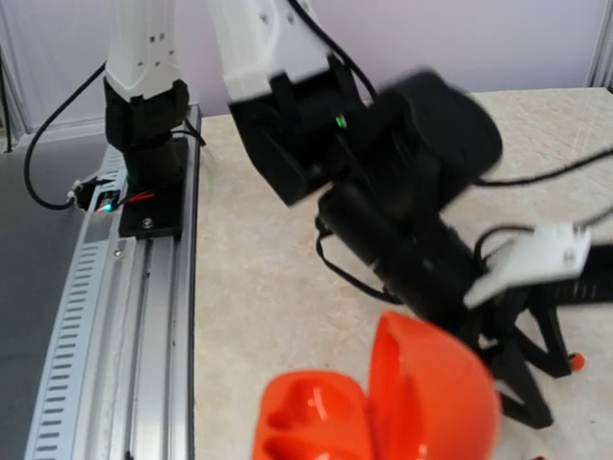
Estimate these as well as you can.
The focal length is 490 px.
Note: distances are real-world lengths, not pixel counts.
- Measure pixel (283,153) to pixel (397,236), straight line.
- 8.5 cm
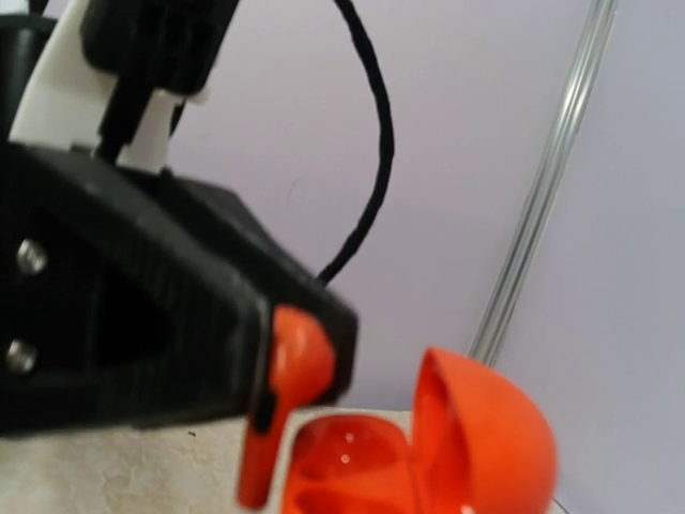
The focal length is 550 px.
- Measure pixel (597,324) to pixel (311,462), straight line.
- 76.8 cm
